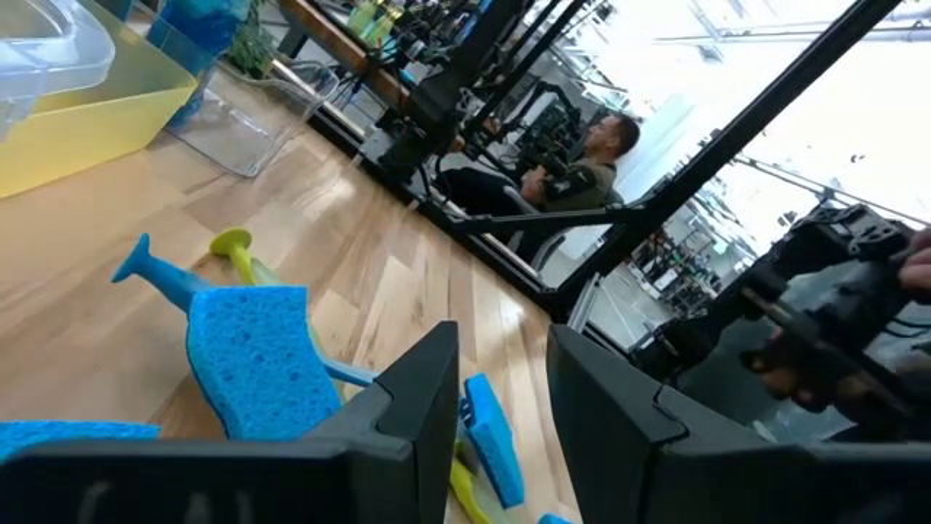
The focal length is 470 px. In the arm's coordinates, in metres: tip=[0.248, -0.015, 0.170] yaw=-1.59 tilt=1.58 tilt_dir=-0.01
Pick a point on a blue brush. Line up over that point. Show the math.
Blue brush: at (24, 434)
Going straight down, the gripper lands: below the image
Error right in the image ≈ -0.093 m
Error up in the image ≈ 0.047 m
Image right, in the arm's axes = (cos(yaw), sin(yaw)) = (cos(-1.59), sin(-1.59)) = (-0.019, -1.000)
Image up, in the arm's axes = (-sin(yaw), cos(yaw)) = (1.000, -0.019)
Move = error right × image right + error up × image up = -0.093 × (-0.019, -1.000) + 0.047 × (1.000, -0.019) = (0.049, 0.092) m
New position = tip + move = (0.248, -0.015) + (0.049, 0.092) = (0.297, 0.077) m
Length of the move = √(0.049² + 0.092²) = 0.104 m
Already lined up (within 0.02 m)? 0.104 ≥ 0.02, so no
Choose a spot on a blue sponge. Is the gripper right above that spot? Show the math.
Blue sponge: at (259, 373)
Going straight down, the gripper lands: below the image
Error right in the image ≈ -0.039 m
Error up in the image ≈ 0.115 m
Image right, in the arm's axes = (cos(yaw), sin(yaw)) = (cos(-1.59), sin(-1.59)) = (-0.019, -1.000)
Image up, in the arm's axes = (-sin(yaw), cos(yaw)) = (1.000, -0.019)
Move = error right × image right + error up × image up = -0.039 × (-0.019, -1.000) + 0.115 × (1.000, -0.019) = (0.116, 0.037) m
New position = tip + move = (0.248, -0.015) + (0.116, 0.037) = (0.364, 0.022) m
Length of the move = √(0.116² + 0.037²) = 0.122 m
Lined up (within 0.02 m)? 0.122 ≥ 0.02, so no
